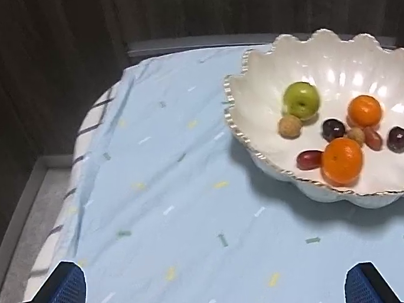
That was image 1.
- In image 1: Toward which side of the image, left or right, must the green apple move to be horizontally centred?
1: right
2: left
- 2
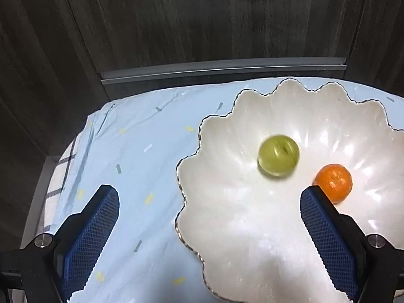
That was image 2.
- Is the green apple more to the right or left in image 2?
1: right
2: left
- 1
